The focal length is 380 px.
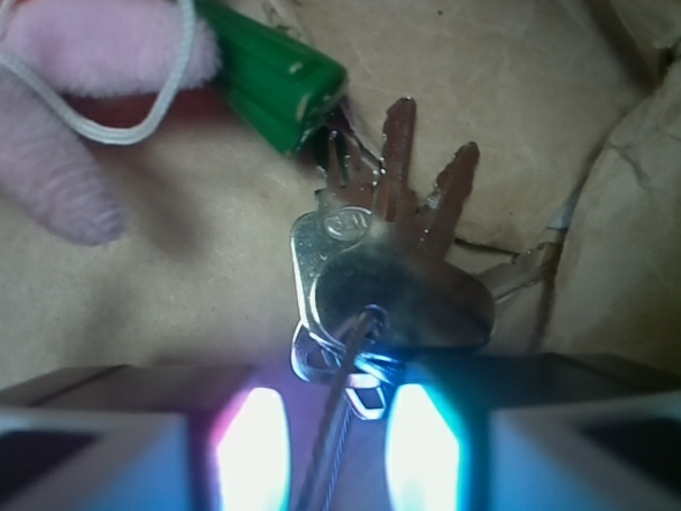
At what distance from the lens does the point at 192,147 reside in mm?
72

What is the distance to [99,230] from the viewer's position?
0.155 ft

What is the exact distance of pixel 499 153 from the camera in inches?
3.12

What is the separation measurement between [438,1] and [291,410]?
3.54 inches

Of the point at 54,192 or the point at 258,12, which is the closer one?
the point at 54,192

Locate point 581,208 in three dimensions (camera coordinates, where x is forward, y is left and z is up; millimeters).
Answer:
(75, -49, 9)

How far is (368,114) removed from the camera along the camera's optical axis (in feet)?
0.249

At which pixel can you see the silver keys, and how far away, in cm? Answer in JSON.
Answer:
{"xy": [383, 250], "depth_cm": 6.9}

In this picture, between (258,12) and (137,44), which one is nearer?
(137,44)

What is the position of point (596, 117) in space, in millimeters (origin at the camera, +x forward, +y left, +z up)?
(81, -57, 30)

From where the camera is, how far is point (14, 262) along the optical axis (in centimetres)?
6.6

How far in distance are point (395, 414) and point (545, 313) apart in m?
0.037

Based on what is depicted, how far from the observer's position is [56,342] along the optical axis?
0.067 meters

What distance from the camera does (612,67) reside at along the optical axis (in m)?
0.080

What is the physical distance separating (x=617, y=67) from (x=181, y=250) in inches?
3.95

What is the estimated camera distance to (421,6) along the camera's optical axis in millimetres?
79

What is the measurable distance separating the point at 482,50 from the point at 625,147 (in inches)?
1.38
